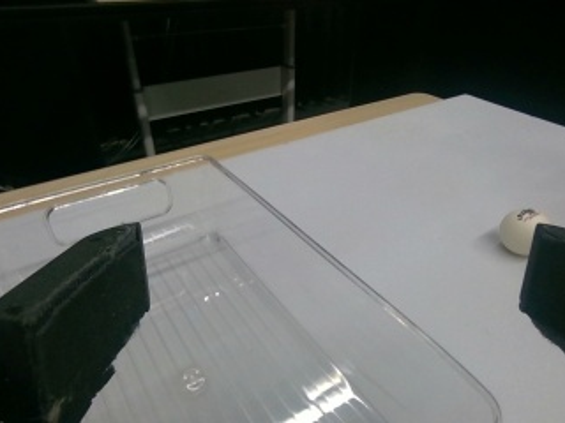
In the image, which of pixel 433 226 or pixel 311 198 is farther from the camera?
pixel 311 198

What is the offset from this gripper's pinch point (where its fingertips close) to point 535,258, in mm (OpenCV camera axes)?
(40, 3, -33)

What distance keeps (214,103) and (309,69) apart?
2.539 ft

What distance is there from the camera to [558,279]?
0.07 metres

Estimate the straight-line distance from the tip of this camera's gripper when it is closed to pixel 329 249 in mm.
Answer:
232

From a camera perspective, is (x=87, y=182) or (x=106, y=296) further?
(x=87, y=182)

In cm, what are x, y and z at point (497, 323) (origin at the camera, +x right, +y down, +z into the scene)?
(15.7, 8.2, 27.2)

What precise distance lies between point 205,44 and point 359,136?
1.62 metres

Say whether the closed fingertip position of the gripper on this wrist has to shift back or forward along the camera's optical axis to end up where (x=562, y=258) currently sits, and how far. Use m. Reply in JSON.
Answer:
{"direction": "back", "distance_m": 0.039}

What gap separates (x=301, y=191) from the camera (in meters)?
0.42

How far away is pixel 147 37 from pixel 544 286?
6.495 feet

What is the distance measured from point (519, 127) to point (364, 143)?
10.50 inches

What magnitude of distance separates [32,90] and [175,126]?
3.274ft

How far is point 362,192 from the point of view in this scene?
0.42 m

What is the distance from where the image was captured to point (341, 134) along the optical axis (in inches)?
21.81

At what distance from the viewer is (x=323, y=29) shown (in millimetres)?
2380

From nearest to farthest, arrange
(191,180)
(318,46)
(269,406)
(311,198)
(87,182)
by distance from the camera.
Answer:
(269,406)
(191,180)
(311,198)
(87,182)
(318,46)

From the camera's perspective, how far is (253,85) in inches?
85.07

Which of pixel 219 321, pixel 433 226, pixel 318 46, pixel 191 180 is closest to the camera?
pixel 219 321

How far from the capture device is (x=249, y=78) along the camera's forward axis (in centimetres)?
212.7

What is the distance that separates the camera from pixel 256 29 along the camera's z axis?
203.7 cm

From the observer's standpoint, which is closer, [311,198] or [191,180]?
[191,180]

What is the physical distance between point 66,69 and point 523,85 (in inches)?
52.81

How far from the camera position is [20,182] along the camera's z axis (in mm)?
1427

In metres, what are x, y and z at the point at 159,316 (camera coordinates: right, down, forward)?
(-0.088, 0.075, 0.278)

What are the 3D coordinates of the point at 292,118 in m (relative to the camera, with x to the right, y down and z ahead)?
(0.060, -0.543, 2.251)

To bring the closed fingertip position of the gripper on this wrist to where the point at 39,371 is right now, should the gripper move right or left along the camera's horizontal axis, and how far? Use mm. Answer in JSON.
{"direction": "left", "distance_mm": 49}
